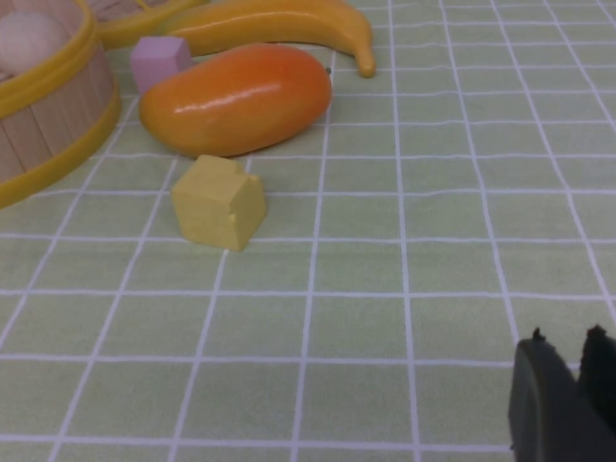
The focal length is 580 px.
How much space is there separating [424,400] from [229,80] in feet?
0.714

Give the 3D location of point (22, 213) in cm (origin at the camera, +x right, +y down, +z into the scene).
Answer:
(-16.5, -1.0, 34.7)

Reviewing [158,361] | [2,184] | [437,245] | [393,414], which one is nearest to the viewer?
[393,414]

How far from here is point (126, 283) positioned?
300 mm

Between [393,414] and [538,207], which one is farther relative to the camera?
[538,207]

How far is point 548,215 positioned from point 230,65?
0.205 m

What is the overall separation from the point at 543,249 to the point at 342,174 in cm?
12.4

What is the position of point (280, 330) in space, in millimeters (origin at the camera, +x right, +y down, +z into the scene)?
(-13, 46, 270)

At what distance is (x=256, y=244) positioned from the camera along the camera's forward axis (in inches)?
12.34

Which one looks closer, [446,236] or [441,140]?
[446,236]

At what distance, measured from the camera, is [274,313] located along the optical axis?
0.278 m

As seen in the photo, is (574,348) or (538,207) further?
(538,207)

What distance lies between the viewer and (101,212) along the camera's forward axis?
34.3 centimetres

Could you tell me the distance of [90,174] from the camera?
37.1cm

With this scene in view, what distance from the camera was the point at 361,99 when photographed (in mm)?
419

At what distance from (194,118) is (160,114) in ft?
0.069

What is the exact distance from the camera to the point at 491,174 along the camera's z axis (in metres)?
0.344

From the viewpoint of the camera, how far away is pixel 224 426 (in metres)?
0.237

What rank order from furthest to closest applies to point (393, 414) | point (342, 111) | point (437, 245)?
point (342, 111)
point (437, 245)
point (393, 414)

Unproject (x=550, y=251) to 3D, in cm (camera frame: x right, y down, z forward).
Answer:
(12.5, 1.0, 29.4)

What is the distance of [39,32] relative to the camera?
1.319 ft

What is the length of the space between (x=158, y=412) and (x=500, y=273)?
172mm

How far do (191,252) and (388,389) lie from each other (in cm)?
13.1
